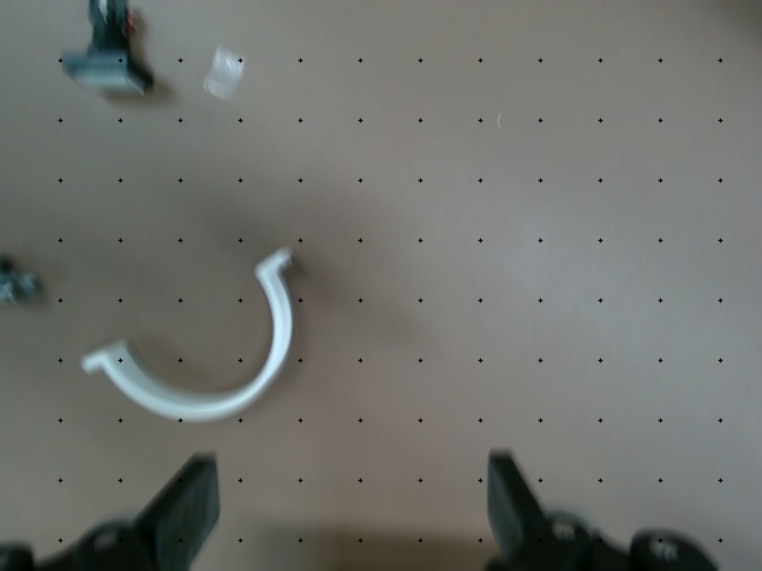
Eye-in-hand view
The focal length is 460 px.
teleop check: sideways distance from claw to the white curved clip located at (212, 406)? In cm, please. Left 13.4 centimeters
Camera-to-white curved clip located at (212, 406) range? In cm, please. 38.4 centimeters
